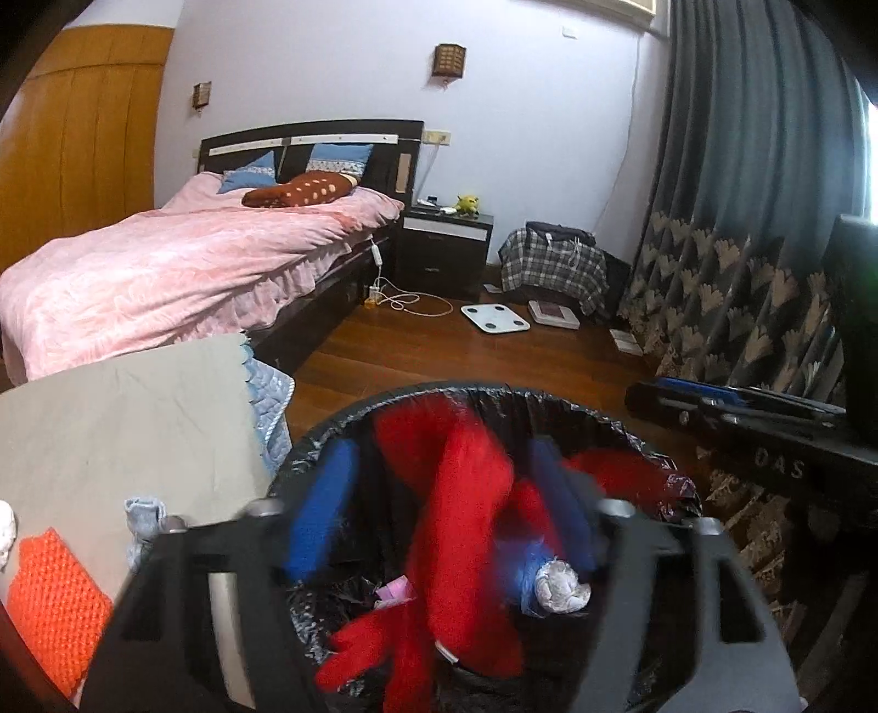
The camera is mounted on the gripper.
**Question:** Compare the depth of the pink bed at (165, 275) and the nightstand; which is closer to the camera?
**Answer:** The pink bed.

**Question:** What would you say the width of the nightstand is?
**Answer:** 506 millimeters.

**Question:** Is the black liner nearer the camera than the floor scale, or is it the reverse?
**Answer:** The black liner.

